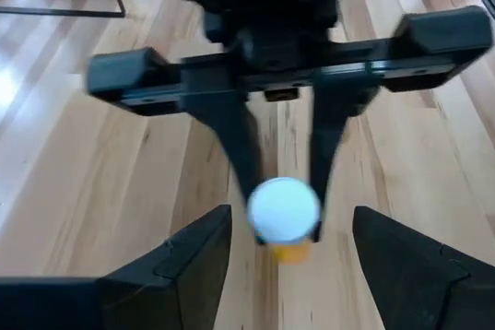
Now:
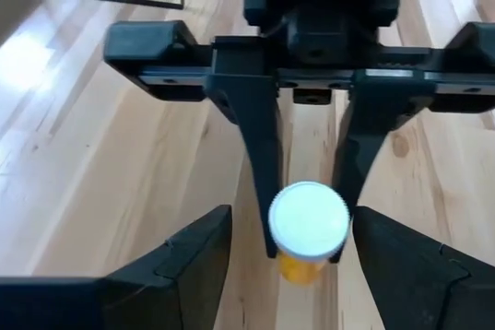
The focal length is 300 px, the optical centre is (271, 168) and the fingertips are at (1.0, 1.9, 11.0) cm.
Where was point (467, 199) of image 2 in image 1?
[408, 178]
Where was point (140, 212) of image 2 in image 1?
[80, 221]
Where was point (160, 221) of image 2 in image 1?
[101, 228]
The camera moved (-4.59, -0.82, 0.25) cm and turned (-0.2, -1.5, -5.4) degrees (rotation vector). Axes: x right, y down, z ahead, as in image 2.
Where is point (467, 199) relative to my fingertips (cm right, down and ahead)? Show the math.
Same point in image 1: (408, 178)
Lens distortion: small
Without the rotation = (408, 178) rotated by (0.2, 1.5, 5.4) degrees = (416, 190)
Shift in x = 416 − 467 = -51 px
Pixels from centre = 416 − 271 = 145 px
Depth = (focal length × move right − pixels from centre × move ahead) ÷ shift = (300 × (-4.59) − 145 × 0.25) ÷ (-51) = (-1377 − 36.25) ÷ (-51) = -1413.25 ÷ (-51) = 27.7 cm
Right of the camera ≈ 18.4 cm
Down from the camera ≈ 2.9 cm
From the fingertips = (right, down, depth) − fingertips = (18.4, 2.9, 27.7) − (1.0, 1.9, 11.0) = (17.4, 1.0, 16.7) cm
If I closed now, would that point be between the fingertips? no
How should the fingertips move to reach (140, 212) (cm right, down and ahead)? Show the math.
Same point in image 1: (80, 221)
Lens distortion: small
Without the rotation = (80, 221) rotated by (0.2, 1.5, 5.4) degrees = (87, 202)
Shift in x = 87 − 140 = -53 px
Pixels from centre = 87 − 271 = -184 px
Depth = (focal length × move right − pixels from centre × move ahead) ÷ shift = (300 × (-4.59) − (-184) × 0.25) ÷ (-53) = (-1377 − (-46)) ÷ (-53) = -1331 ÷ (-53) = 25.1 cm
Right of the camera = (x − centre x) × depth ÷ focal length = (140 − 271) × 25.1 ÷ 300 = -11.0 cm
Down from the camera = (y − centre y) × depth ÷ focal length = (212 − 168) × 25.1 ÷ 300 = 3.7 cm
From the fingertips = (right, down, depth) − fingertips = (-11.0, 3.7, 25.1) − (1.0, 1.9, 11.0) = (-12.0, 1.8, 14.1) cm
If I closed now, would that point be between the fingertips? no
